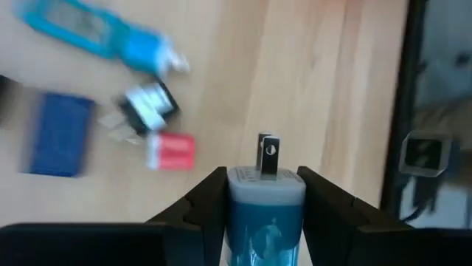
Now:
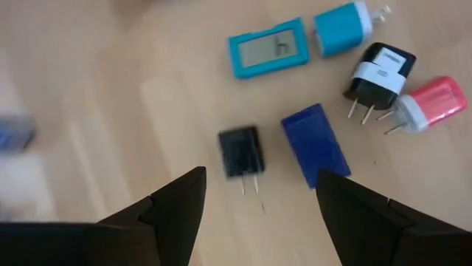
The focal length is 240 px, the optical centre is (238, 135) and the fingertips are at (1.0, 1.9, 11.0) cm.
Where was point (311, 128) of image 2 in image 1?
[69, 117]
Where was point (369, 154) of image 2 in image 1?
[112, 170]
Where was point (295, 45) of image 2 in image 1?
[106, 37]
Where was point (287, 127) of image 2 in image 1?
[48, 103]
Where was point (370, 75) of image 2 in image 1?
[138, 100]
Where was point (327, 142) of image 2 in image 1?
[76, 139]
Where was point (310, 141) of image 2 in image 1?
[59, 128]
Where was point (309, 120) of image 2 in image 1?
[72, 109]
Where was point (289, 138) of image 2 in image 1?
[43, 114]
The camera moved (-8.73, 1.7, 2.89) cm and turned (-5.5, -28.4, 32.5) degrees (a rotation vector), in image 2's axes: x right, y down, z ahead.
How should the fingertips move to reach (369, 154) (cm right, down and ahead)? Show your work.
Match in image 1: (112, 170)
Lens distortion: small
Corrected for the turn = (112, 170) rotated by (5.5, 28.4, -32.5) degrees = (263, 169)
Parallax in x = 263 − 369 = -106 px
Pixels from centre = 263 − 238 = 25 px
Depth = (focal length × move right − pixels from centre × move ahead) ÷ parallax = (240 × (-8.73) − 25 × 2.89) ÷ (-106) = (-2095.2 − 72.25) ÷ (-106) = -2167.45 ÷ (-106) = 20.4 cm
Right of the camera = (x − centre x) × depth ÷ focal length = (369 − 238) × 20.4 ÷ 240 = 11.1 cm
Down from the camera = (y − centre y) × depth ÷ focal length = (154 − 135) × 20.4 ÷ 240 = 1.6 cm
Offset = (right, down, depth) − fingertips = (11.1, 1.6, 20.4) − (1.0, 1.9, 11.0) = (10.1, -0.3, 9.4) cm
Between the fingers? no
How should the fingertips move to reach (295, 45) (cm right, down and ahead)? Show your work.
Match in image 1: (106, 37)
Lens distortion: small
Corrected for the turn = (106, 37) rotated by (5.5, 28.4, -32.5) degrees = (197, 74)
Parallax in x = 197 − 295 = -98 px
Pixels from centre = 197 − 238 = -41 px
Depth = (focal length × move right − pixels from centre × move ahead) ÷ parallax = (240 × (-8.73) − (-41) × 2.89) ÷ (-98) = (-2095.2 − (-118.49)) ÷ (-98) = -1976.71 ÷ (-98) = 20.2 cm
Right of the camera = (x − centre x) × depth ÷ focal length = (295 − 238) × 20.2 ÷ 240 = 4.8 cm
Down from the camera = (y − centre y) × depth ÷ focal length = (45 − 135) × 20.2 ÷ 240 = -7.6 cm
Offset = (right, down, depth) − fingertips = (4.8, -7.6, 20.2) − (1.0, 1.9, 11.0) = (3.8, -9.5, 9.2) cm
Between the fingers? no
